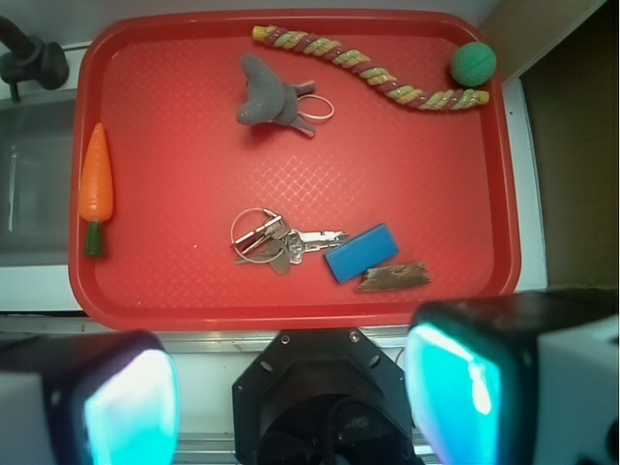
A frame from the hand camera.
**Give the pixel coordinates of a brown chip.**
(392, 277)

**How far does the point at (114, 292) lie from the point of view of this shot? Round it.**
About 29 cm

**Tell me the distance from the viewpoint to the grey plush toy. Round it.**
About 26 cm

**Give a pixel on the blue block, and its distance along the optical axis in centimeters.**
(360, 251), 29 cm

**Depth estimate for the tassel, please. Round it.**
Tassel not found

**Locate a toy carrot with one point.**
(96, 183)

**Work out how far the point at (211, 348) is from the point at (40, 155). Round it.**
About 27 cm

